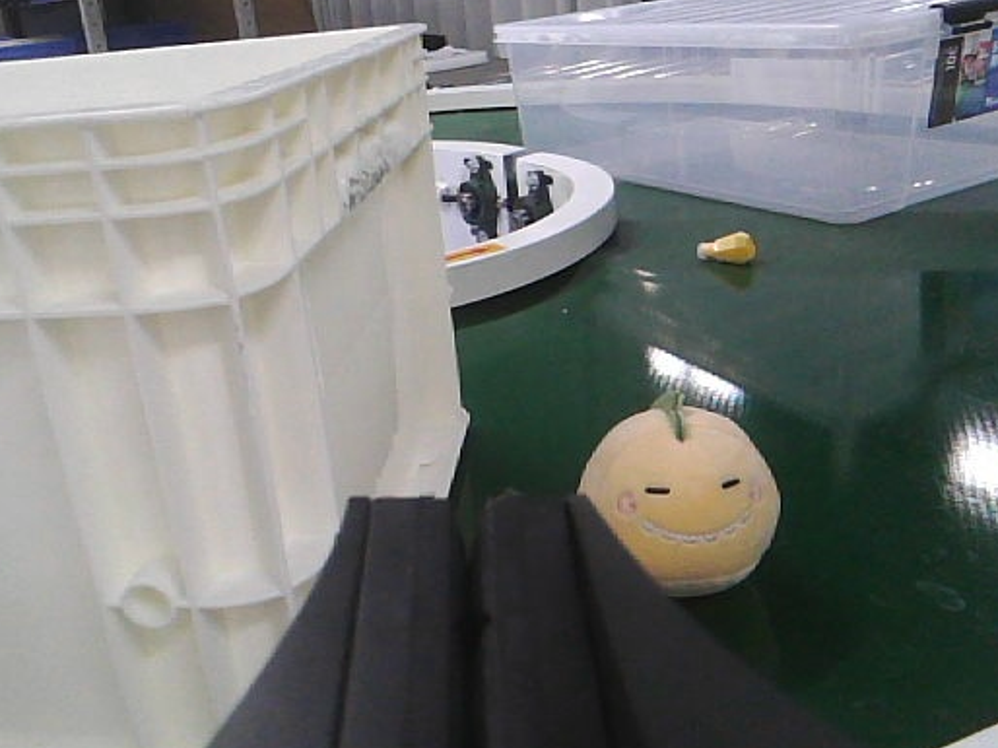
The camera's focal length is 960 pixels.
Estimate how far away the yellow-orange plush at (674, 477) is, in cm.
34.4
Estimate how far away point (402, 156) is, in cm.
41.7
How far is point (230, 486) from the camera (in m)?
0.260
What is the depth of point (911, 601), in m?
0.357
